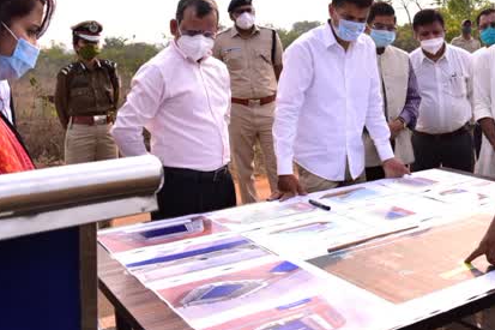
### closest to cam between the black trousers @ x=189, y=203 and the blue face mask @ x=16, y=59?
Should be the blue face mask.

